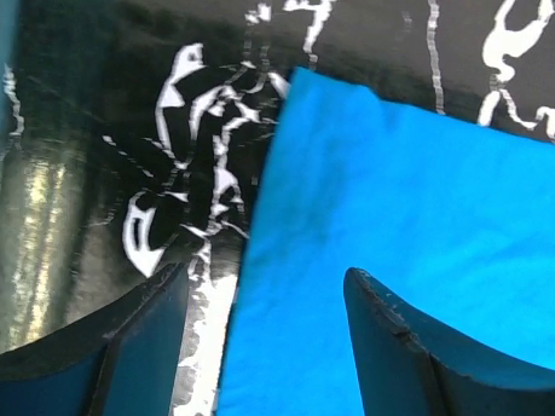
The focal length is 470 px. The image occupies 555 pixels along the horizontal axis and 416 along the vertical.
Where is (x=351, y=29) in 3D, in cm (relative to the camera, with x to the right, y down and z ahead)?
(2.5, -6.0, 15.8)

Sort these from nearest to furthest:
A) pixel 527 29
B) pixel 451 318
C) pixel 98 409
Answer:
pixel 98 409 < pixel 527 29 < pixel 451 318

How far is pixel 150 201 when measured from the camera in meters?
0.156

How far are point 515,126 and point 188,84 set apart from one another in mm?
128

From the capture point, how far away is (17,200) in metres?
0.145

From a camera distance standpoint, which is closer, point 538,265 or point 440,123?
point 440,123

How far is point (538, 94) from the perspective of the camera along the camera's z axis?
0.185m

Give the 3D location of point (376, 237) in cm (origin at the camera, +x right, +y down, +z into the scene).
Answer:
(3.8, 1.1, 17.9)

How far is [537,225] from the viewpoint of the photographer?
19.8 cm

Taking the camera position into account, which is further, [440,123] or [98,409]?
[440,123]

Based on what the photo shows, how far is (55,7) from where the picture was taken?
0.134m

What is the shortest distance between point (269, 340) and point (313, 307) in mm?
21

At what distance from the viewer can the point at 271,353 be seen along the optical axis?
0.595 feet

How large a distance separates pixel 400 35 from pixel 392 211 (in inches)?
2.46

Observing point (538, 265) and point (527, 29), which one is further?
point (538, 265)

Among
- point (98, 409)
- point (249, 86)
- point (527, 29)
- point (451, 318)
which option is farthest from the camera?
point (451, 318)

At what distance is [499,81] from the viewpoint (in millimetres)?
179

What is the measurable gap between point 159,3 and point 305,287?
0.356 ft

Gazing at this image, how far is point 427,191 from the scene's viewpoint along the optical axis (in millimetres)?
180

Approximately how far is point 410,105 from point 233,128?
64mm

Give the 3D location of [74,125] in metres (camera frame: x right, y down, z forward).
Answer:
(-0.062, -0.025, 0.144)

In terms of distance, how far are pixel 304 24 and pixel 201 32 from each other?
0.110 ft

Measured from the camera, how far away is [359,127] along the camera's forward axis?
0.165m
